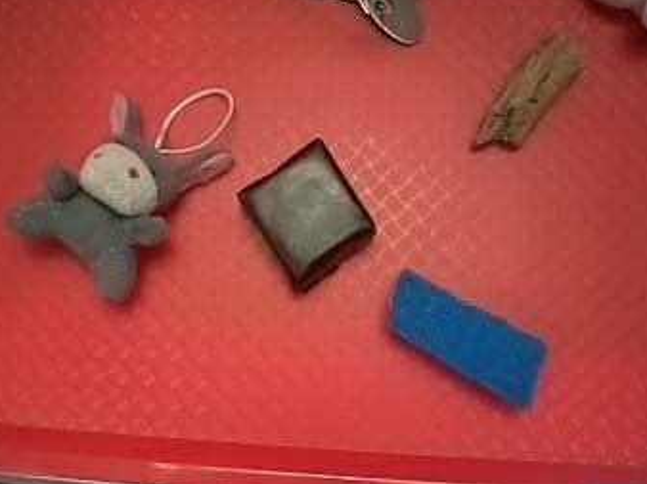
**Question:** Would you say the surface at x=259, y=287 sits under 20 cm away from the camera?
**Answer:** No

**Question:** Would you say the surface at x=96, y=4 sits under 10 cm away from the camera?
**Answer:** No

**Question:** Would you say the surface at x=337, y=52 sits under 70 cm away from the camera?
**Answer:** Yes

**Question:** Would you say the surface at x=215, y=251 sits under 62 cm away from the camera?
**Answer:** Yes

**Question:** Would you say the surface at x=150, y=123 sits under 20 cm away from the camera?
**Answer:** No

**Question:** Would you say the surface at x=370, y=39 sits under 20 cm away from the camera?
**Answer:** No

